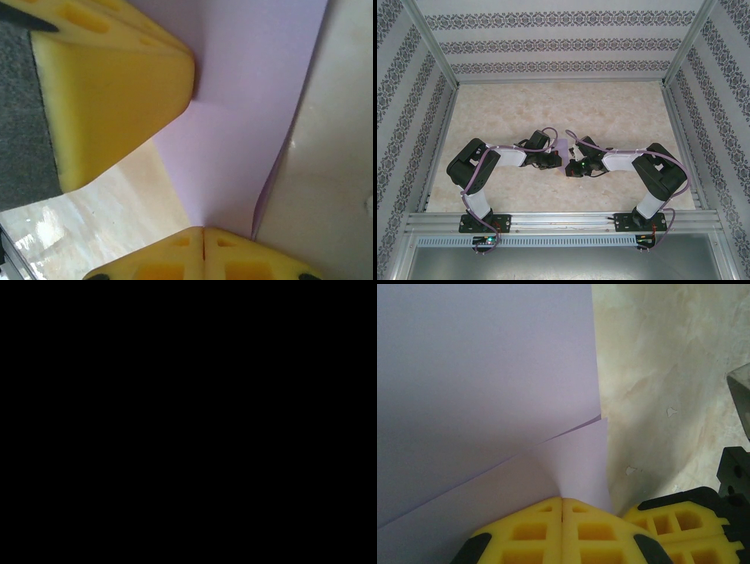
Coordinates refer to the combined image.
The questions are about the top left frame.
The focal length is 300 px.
**Question:** Could you estimate how far the lavender sheet at (253, 36) is from the camera (centimetres)? No need to be exact. Write numbers in words.
**Answer:** Seven centimetres

**Question:** Point (197, 233) from the lavender sheet at (253, 36), distance (centimetres)? No need to be exact. Write numbers in words.
**Answer:** Five centimetres

**Question:** Give the depth of point (259, 155) relative to the camera. Measure in centimetres. No need to be exact. Write numbers in words.
**Answer:** Seven centimetres

**Question:** What depth does the camera see point (185, 30) at (centimetres)? No need to be exact. Write numbers in words.
**Answer:** Eight centimetres

**Question:** Report the point-to-point distance between point (185, 30) and point (259, 155). Measure in centimetres. No need to be exact. Write numbers in words.
**Answer:** Four centimetres

**Question:** I need the actual distance from point (43, 217) to point (354, 225), not the on-screen one. Measure in centimetres. No need to be exact. Write numbers in words.
**Answer:** Nineteen centimetres

**Question:** Determine whether point (43, 217) is positioned farther from the camera than point (299, 165).
**Answer:** Yes

